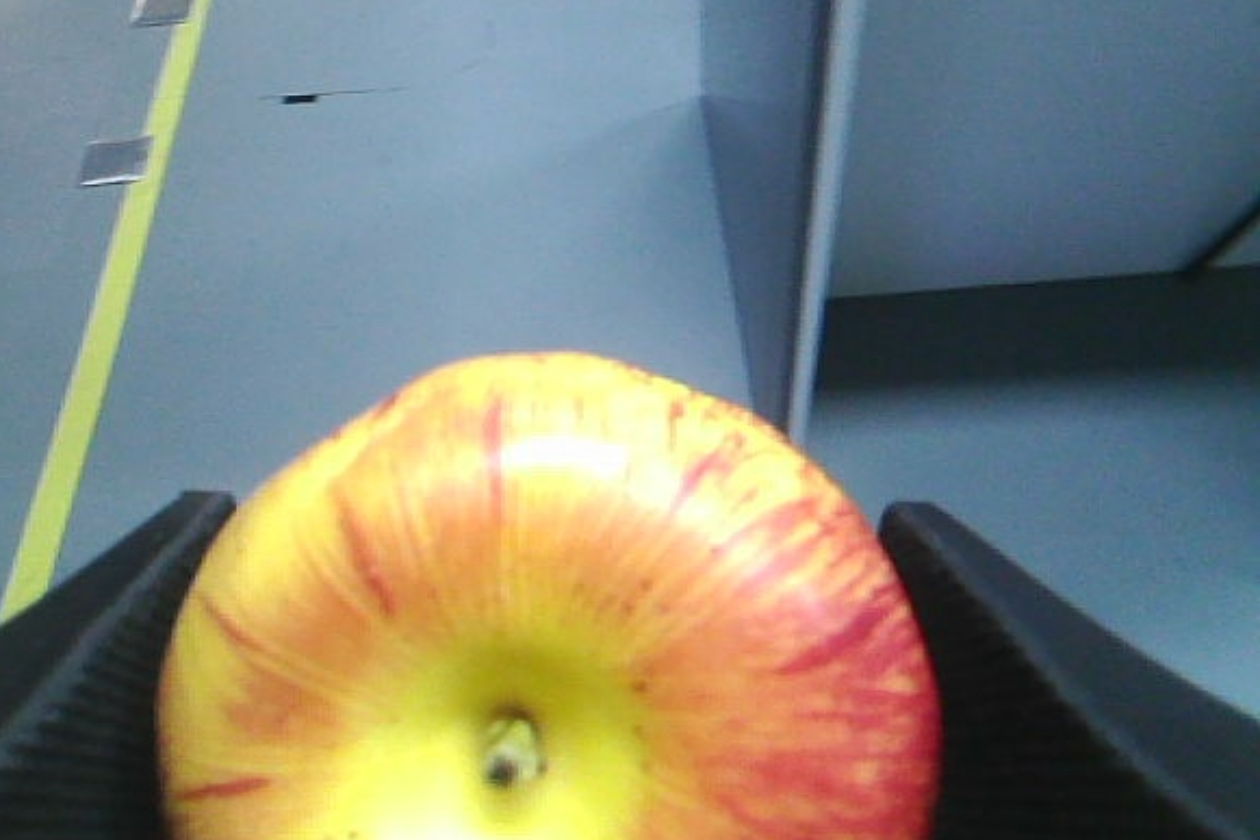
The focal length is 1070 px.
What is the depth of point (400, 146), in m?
1.863
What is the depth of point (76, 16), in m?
2.201
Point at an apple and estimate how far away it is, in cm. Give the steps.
Position in the image: (554, 613)
Edges: (183, 606), (907, 606)
Span in the image = 907 - 183 = 724 px
Physical span ≈ 6.9 cm
Depth = focal length · physical span / span in the image = 1070 · 6.9 / 724 = 10.2 cm
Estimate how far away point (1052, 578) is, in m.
1.251
